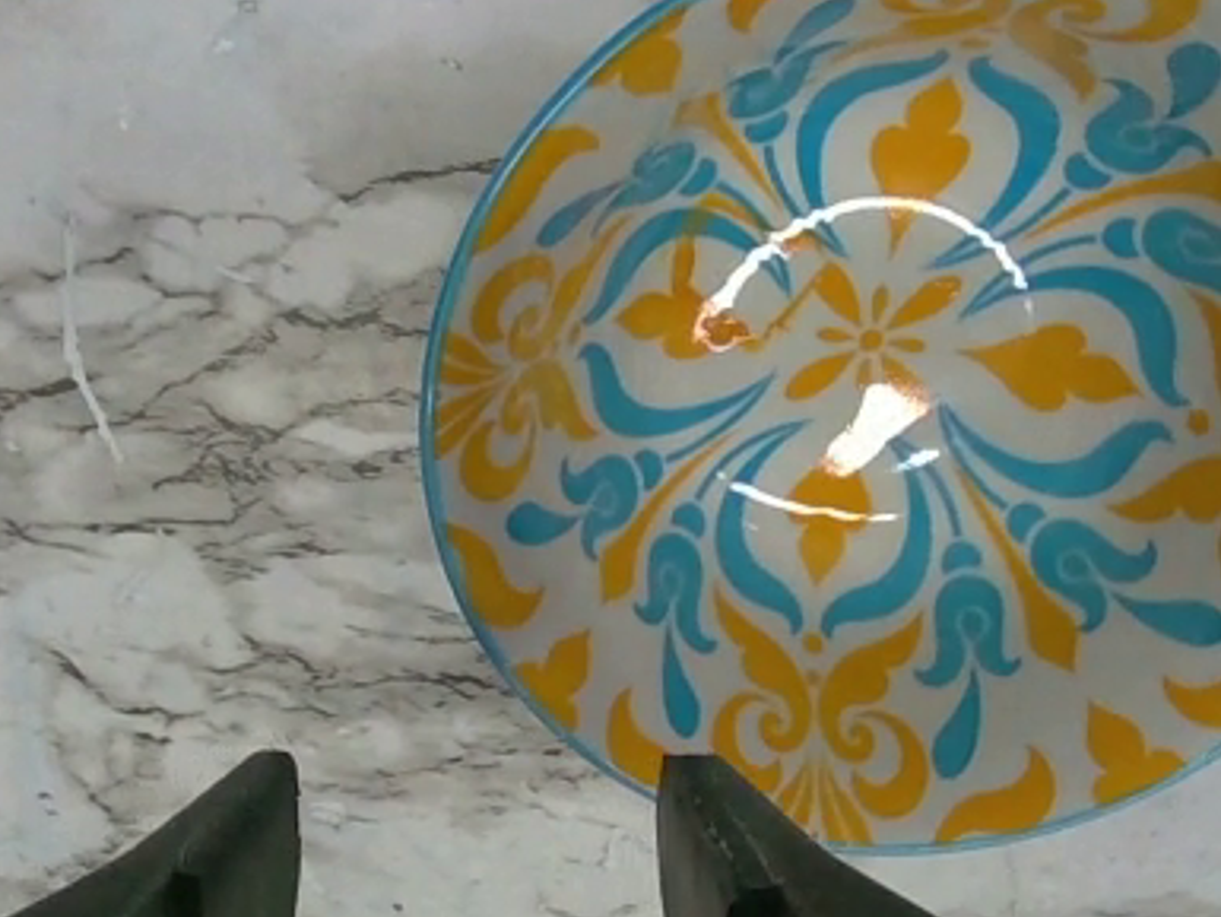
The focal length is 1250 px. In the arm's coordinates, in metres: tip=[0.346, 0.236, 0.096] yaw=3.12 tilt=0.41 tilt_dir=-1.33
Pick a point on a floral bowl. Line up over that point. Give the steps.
Floral bowl: at (949, 366)
Where the gripper would land: (501, 677)
Offset right in the image ≈ 0.062 m
Offset up in the image ≈ 0.033 m
Image right, in the arm's axes = (cos(yaw), sin(yaw)) = (cos(3.12), sin(3.12)) = (-1.000, 0.022)
Image up, in the arm's axes = (-sin(yaw), cos(yaw)) = (-0.022, -1.000)
Move = offset right × image right + offset up × image up = 0.062 × (-1.000, 0.022) + 0.033 × (-0.022, -1.000) = (-0.063, -0.032) m
Goal = tip + move = (0.346, 0.236) + (-0.063, -0.032) = (0.283, 0.204) m
Length of the move = √((-0.063)² + (-0.032)²) = 0.071 m
Already lined up (within 0.02 m)? 0.071 ≥ 0.02, so no
